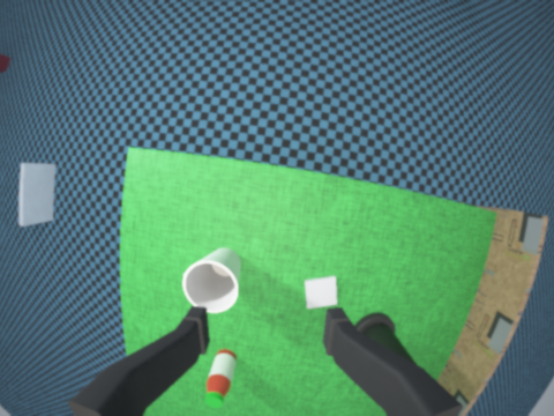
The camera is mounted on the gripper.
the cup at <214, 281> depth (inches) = 15.6
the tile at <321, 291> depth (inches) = 16.8
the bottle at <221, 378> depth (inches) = 14.2
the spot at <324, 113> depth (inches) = 45.0
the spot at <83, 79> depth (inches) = 43.3
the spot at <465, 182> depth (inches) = 46.4
